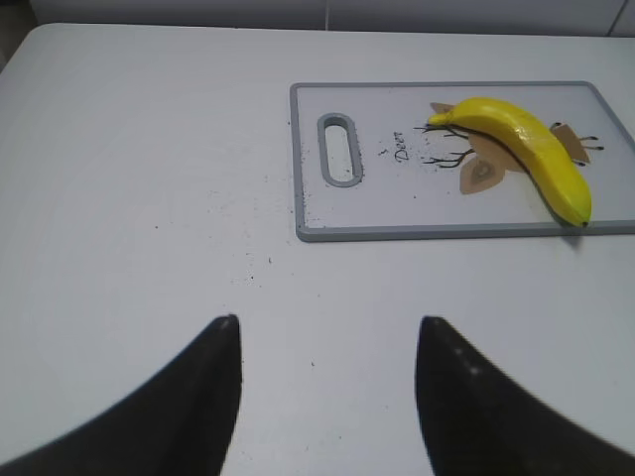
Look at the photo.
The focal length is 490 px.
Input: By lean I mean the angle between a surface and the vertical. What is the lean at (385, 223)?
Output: ~89°
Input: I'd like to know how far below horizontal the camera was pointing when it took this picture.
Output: ~52°
